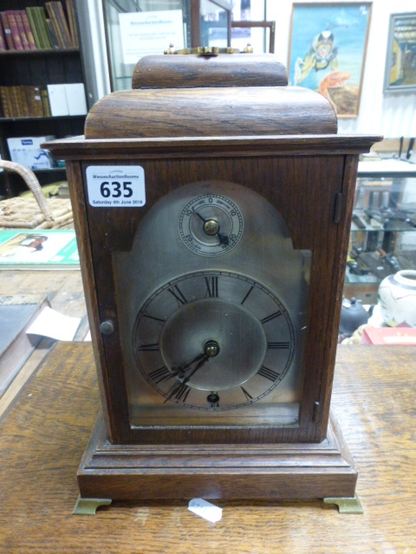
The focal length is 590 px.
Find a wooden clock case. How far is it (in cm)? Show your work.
Position in the image: (318, 220)
Edges: (217, 58), (217, 498)
Apparent size = 498 − 58 = 440 px
True size ≈ 31.8 cm
Depth = focal length × true size / apparent size = 590 × 31.8 / 440 = 42.6 cm
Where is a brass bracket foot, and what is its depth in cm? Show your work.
Position in the image: (89, 506)
Edges: (74, 509), (111, 500)
Apparent size = √((111 − 74)² + (509 − 500)²) = 38 px
True size ≈ 3.1 cm
Depth = focal length × true size / apparent size = 590 × 3.1 / 38 = 48.1 cm
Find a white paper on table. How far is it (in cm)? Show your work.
Position in the image: (54, 325)
Edges: (32, 323), (77, 327)
Apparent size = √((77 − 32)² + (327 − 323)²) = 45 px
True size ≈ 5.4 cm
Depth = focal length × true size / apparent size = 590 × 5.4 / 45 = 70.8 cm
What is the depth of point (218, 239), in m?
0.434
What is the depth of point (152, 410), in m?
0.482
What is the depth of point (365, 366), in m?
0.620
